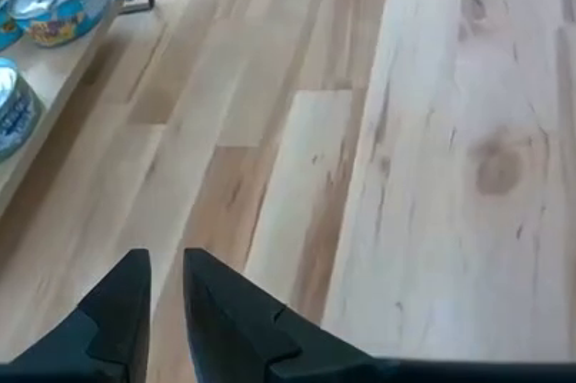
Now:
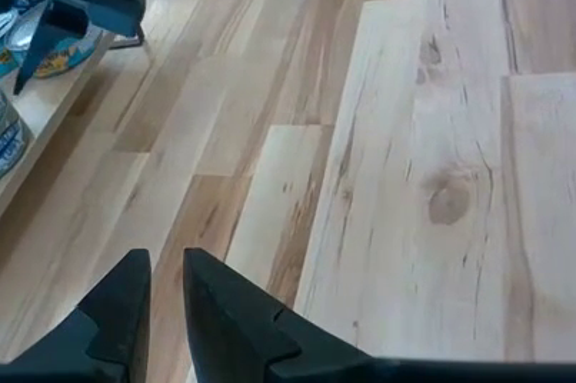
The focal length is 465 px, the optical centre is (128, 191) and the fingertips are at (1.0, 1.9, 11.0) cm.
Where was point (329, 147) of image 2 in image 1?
[362, 113]
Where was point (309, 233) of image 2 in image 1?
[343, 207]
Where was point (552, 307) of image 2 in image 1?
out of view
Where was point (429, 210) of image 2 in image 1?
[477, 180]
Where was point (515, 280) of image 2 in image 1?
out of view
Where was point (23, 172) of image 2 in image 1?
[35, 146]
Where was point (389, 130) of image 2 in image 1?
[429, 93]
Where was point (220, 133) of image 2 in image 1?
[242, 101]
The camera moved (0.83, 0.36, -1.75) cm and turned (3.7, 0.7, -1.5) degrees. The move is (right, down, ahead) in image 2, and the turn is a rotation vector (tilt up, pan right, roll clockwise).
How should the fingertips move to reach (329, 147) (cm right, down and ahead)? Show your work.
In image 1: (362, 113)
Lens distortion: small
Corrected for the turn = (362, 113) rotated by (-3.7, -0.7, 1.5) degrees = (355, 150)
Shift in x = 355 - 329 = 26 px
Pixels from centre = 355 - 128 = 227 px
Depth = (focal length · move right - pixels from centre · move ahead) / shift = (465 · 0.83 - 227 · (-1.75)) / 26 = (385.95 - (-397.25)) / 26 = 783.2 / 26 = 30.1 cm
Right of the camera = (x - centre x) · depth / focal length = (329 - 128) · 30.1 / 465 = 13.0 cm
Down from the camera = (y - centre y) · depth / focal length = (147 - 191) · 30.1 / 465 = -2.8 cm
From the fingertips = (right, down, depth) - fingertips = (13.0, -2.8, 30.1) - (1.0, 1.9, 11.0) = (12.0, -4.7, 19.1) cm
If I closed now, would that point be between the fingertips? no
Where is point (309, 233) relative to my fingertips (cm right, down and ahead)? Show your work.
In image 1: (343, 207)
Lens distortion: small
Corrected for the turn = (343, 207) rotated by (-3.7, -0.7, 1.5) degrees = (336, 243)
Shift in x = 336 - 309 = 27 px
Pixels from centre = 336 - 128 = 208 px
Depth = (focal length · move right - pixels from centre · move ahead) / shift = (465 · 0.83 - 208 · (-1.75)) / 27 = (385.95 - (-364)) / 27 = 749.95 / 27 = 27.8 cm
Right of the camera = (x - centre x) · depth / focal length = (309 - 128) · 27.8 / 465 = 10.8 cm
Down from the camera = (y - centre y) · depth / focal length = (233 - 191) · 27.8 / 465 = 2.5 cm
From the fingertips = (right, down, depth) - fingertips = (10.8, 2.5, 27.8) - (1.0, 1.9, 11.0) = (9.8, 0.6, 16.8) cm
If I closed now, would that point be between the fingertips? no
